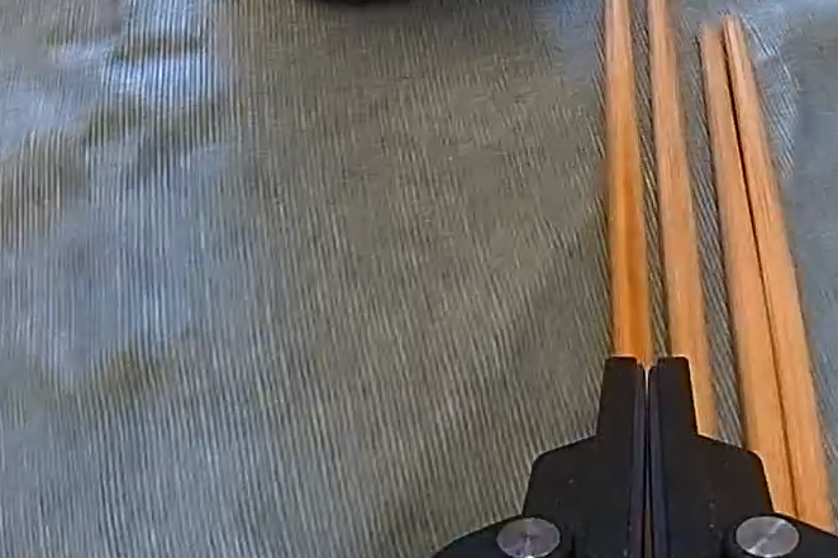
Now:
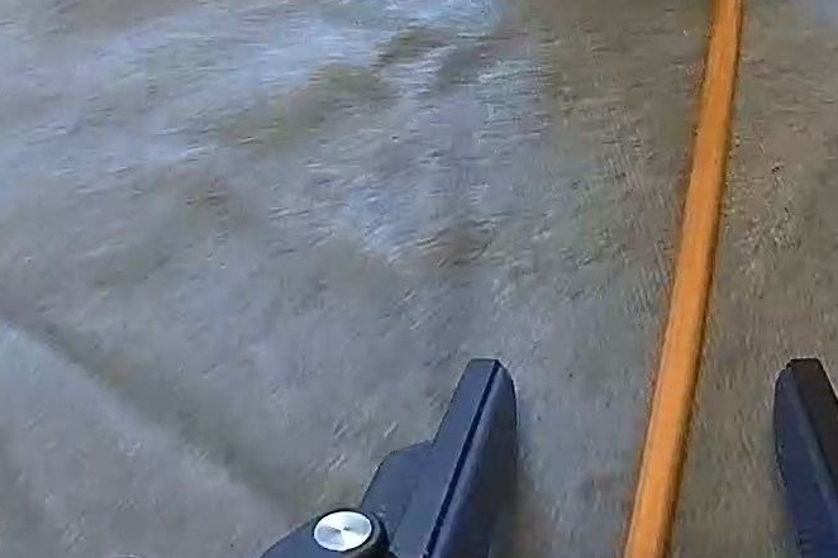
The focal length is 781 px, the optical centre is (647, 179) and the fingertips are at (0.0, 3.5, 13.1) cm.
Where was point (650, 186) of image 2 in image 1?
[339, 301]
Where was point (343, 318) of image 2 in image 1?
[22, 439]
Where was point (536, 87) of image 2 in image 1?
[235, 177]
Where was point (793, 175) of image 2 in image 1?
[511, 292]
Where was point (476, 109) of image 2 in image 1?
[169, 202]
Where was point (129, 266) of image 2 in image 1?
out of view
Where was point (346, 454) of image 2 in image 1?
out of view
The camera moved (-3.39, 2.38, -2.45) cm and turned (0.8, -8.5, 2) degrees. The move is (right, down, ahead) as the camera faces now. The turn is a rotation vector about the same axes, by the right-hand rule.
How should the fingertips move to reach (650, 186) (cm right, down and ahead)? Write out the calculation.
In image 1: (339, 301)
Lens distortion: too large to triangulate
Estimated depth ≈ 16.0 cm
Right of the camera = (x - centre x) · depth / focal length = (650 - 647) · 16.0 / 781 = 0.1 cm
Down from the camera = (y - centre y) · depth / focal length = (186 - 179) · 16.0 / 781 = 0.1 cm
From the fingertips = (right, down, depth) - fingertips = (0.1, 0.1, 16.0) - (0.0, 3.5, 13.1) = (0.1, -3.4, 2.9) cm
Between the fingers? no
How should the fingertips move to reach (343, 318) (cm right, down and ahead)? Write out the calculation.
In image 1: (22, 439)
Lens distortion: too large to triangulate
Estimated depth ≈ 13.5 cm
Right of the camera ≈ -5.6 cm
Down from the camera ≈ 2.6 cm
From the fingertips = (right, down, depth) - fingertips = (-5.6, 2.6, 13.5) - (0.0, 3.5, 13.1) = (-5.6, -0.9, 0.4) cm
Between the fingers? no
